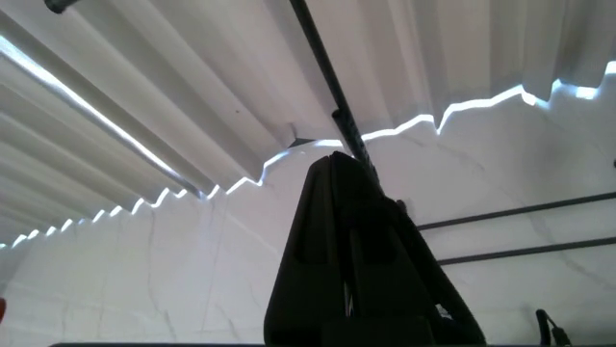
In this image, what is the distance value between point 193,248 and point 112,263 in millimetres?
546

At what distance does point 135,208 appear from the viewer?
1846mm

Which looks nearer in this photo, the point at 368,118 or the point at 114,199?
the point at 368,118

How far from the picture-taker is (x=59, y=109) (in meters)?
1.260

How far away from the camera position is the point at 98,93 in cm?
123.0

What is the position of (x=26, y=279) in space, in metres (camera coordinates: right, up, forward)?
(-1.716, -0.649, 1.892)

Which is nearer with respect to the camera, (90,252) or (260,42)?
(260,42)

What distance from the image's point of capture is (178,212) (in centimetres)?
169.2

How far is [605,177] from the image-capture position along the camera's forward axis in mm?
989

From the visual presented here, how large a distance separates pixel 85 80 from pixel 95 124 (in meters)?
0.218

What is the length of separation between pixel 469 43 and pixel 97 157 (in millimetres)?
1711

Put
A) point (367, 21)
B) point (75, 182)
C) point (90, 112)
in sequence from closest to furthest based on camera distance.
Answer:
point (367, 21) < point (90, 112) < point (75, 182)

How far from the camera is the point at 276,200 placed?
1.483 m

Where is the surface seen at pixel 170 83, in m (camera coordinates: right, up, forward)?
(-0.524, 0.348, 1.206)

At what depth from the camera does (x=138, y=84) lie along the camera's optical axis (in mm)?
1205

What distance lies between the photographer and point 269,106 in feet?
4.724

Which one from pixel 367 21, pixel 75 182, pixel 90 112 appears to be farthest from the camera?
pixel 75 182

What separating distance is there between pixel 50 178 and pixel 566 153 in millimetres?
2295

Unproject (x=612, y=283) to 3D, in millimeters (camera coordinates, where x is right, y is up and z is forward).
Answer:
(835, -302, 846)

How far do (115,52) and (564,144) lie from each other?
5.266 ft

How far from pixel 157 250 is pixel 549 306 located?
5.325 ft

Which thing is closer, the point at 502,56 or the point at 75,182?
the point at 502,56

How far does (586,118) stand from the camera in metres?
1.112
